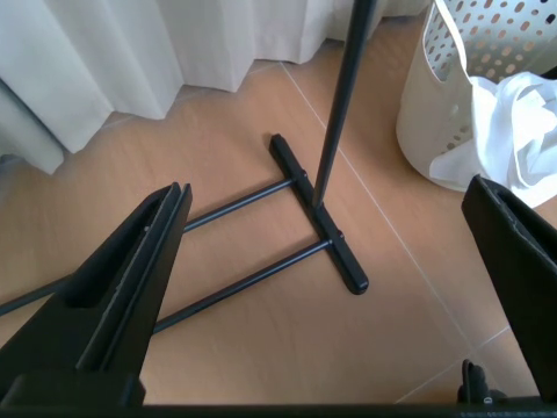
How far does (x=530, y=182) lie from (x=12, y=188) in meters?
1.00

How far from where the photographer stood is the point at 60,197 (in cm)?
84.3

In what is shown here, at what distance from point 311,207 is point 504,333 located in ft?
1.53

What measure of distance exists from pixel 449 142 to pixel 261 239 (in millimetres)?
424

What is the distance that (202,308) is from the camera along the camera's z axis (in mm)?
743

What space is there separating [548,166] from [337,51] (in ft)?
2.17

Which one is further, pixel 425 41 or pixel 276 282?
pixel 276 282

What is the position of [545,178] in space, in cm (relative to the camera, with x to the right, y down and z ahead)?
(38.5, -4.4, 52.3)

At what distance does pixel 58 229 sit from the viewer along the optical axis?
0.81 metres

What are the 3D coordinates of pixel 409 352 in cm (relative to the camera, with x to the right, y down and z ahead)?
(25.5, 28.0, 72.5)

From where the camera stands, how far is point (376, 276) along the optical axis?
78.5cm

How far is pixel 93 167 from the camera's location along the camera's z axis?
0.88 metres

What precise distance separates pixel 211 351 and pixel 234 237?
0.23 meters

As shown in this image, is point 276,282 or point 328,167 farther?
point 276,282

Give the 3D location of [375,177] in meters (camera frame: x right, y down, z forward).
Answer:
(0.228, -0.075, 0.880)

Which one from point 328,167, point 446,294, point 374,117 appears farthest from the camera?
point 374,117

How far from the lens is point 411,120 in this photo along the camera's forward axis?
2.578 feet

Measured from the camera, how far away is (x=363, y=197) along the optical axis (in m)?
0.86

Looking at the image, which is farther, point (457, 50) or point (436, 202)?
point (436, 202)

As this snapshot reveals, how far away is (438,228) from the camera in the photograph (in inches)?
32.68

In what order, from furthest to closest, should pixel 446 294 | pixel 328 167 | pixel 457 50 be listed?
pixel 446 294 → pixel 328 167 → pixel 457 50

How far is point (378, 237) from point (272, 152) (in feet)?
1.03

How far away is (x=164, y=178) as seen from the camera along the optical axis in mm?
863
